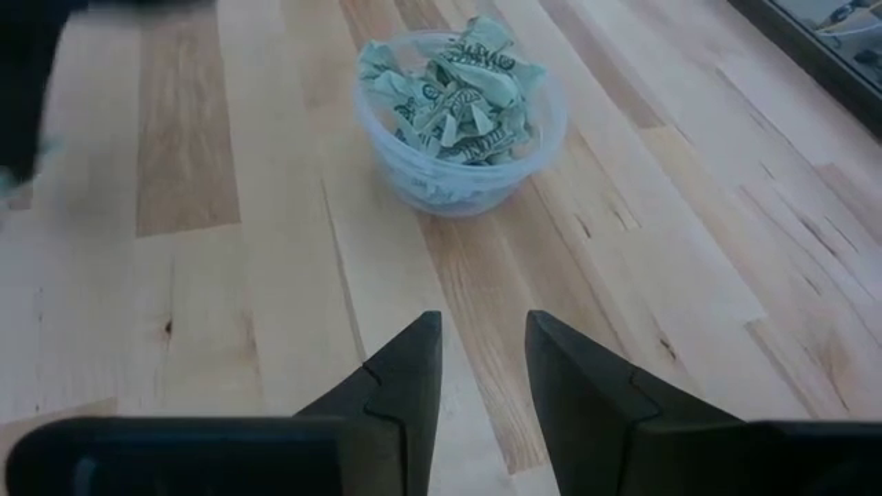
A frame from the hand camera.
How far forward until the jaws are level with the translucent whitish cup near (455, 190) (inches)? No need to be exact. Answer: 4 in
